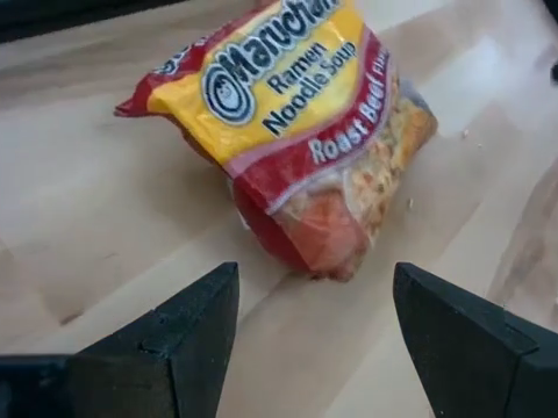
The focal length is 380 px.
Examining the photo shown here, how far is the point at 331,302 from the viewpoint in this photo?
0.168 meters

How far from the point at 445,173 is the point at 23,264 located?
22.5cm

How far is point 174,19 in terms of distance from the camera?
176mm

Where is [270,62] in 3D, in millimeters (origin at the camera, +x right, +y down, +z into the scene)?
(-3, -58, 148)

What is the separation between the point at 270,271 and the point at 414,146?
0.296 feet

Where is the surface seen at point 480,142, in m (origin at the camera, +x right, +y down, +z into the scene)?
(0.146, -0.048, 0.269)

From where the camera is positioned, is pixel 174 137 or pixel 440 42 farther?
pixel 440 42

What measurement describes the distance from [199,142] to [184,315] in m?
0.065

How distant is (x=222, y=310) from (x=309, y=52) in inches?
4.63

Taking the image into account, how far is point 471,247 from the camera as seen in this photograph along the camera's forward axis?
227 mm

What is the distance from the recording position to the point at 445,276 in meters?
0.209

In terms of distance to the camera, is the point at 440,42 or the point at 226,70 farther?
the point at 440,42

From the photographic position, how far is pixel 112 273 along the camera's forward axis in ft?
0.428

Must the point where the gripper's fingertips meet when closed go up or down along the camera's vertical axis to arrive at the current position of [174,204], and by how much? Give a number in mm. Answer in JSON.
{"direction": "up", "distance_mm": 22}

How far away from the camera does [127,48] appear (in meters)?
0.160

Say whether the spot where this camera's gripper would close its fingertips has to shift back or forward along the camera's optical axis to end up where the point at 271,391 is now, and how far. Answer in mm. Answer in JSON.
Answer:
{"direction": "forward", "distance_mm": 34}

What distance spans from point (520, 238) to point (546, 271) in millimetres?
33

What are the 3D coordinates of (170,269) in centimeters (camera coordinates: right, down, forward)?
(-4.0, 2.3, 14.0)

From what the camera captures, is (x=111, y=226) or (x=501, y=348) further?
(x=111, y=226)

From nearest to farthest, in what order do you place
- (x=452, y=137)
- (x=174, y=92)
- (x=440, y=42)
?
(x=174, y=92) → (x=452, y=137) → (x=440, y=42)

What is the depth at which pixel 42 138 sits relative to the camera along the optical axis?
0.133 metres

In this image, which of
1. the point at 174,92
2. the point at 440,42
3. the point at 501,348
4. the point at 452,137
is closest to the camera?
the point at 501,348

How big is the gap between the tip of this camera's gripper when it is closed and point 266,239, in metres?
0.036

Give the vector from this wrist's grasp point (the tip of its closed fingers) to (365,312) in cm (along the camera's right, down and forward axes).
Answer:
(2.9, 2.9, 6.6)

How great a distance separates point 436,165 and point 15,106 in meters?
0.218

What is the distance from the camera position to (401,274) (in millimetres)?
100

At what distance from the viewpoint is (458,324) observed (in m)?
0.073
